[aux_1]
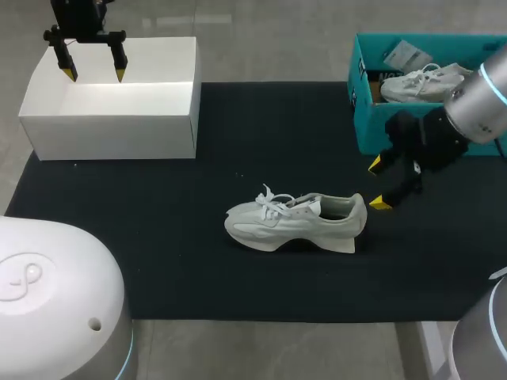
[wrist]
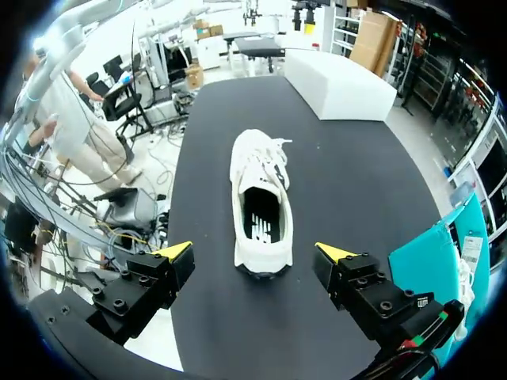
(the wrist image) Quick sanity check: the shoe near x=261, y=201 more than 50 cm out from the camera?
No

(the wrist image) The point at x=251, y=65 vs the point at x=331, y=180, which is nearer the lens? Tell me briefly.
The point at x=331, y=180 is in front.

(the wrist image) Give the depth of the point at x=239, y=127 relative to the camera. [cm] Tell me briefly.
It's 44.0 cm away.

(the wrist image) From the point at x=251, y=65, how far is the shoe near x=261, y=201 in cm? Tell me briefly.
Around 155.6 cm, point to point.

